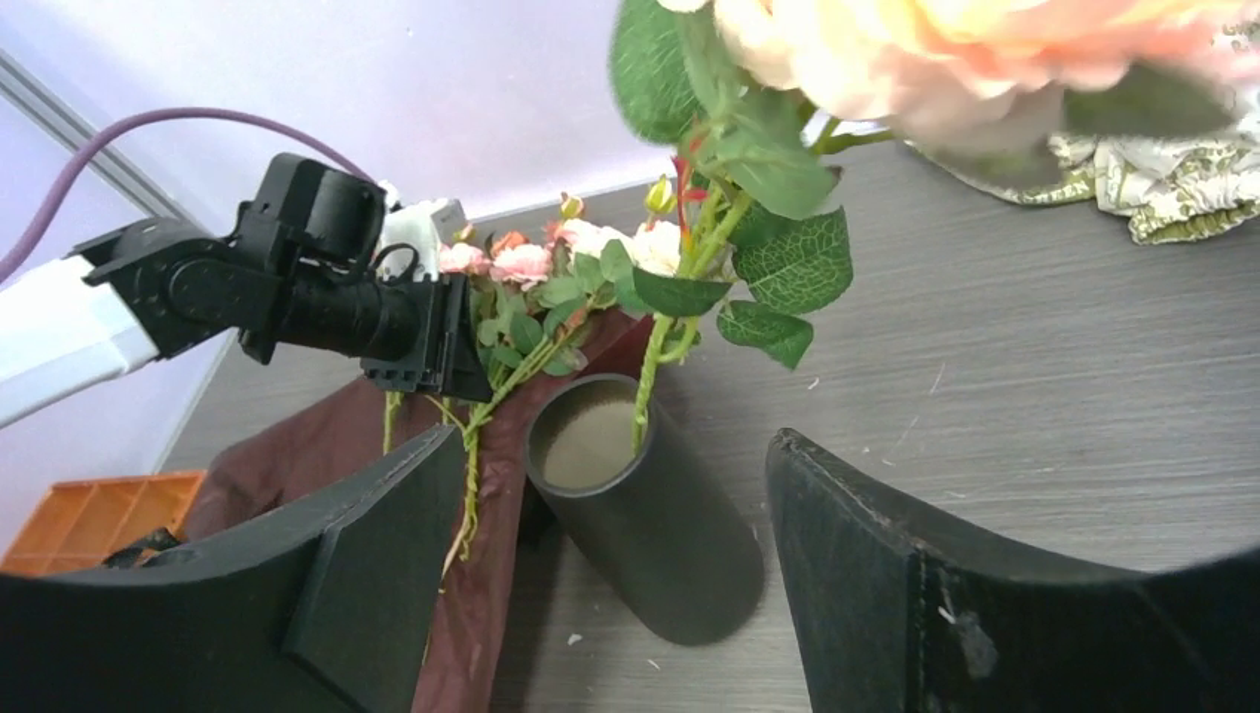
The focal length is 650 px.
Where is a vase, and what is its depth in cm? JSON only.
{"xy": [650, 519], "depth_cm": 30.9}
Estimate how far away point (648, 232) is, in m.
0.612
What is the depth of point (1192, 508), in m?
0.383
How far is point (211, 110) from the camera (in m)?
0.696
